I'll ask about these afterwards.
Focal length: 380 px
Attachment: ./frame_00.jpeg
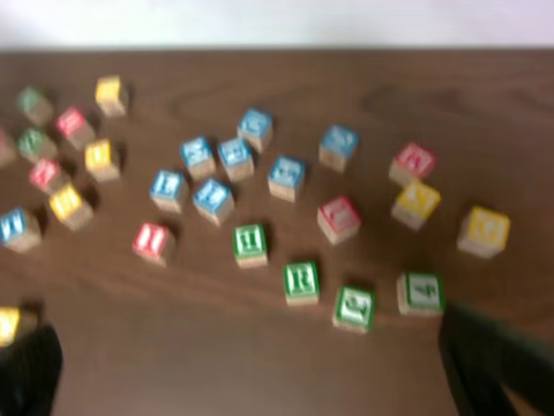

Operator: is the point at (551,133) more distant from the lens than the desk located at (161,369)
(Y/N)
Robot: Y
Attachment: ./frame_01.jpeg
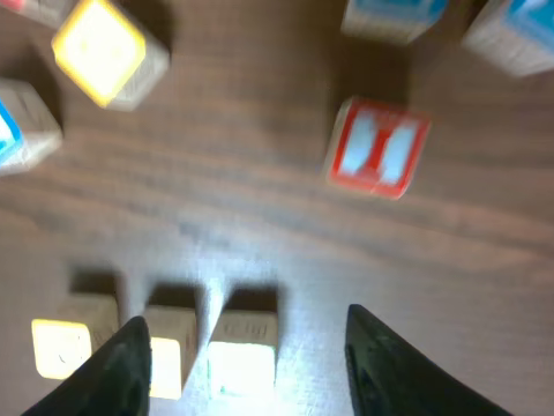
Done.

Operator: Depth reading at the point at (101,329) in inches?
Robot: 7.0
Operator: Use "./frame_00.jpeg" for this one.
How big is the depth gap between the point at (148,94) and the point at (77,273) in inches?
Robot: 4.0
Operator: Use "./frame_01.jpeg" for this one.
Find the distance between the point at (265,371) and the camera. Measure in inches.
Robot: 6.5
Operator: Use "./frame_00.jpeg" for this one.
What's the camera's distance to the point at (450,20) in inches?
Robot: 18.0
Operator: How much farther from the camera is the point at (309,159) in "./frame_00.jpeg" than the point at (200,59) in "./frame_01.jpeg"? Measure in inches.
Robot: 10.4
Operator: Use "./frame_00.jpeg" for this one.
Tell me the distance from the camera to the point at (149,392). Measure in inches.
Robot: 13.3
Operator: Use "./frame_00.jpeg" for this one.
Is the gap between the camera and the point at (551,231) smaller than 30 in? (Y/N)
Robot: Y
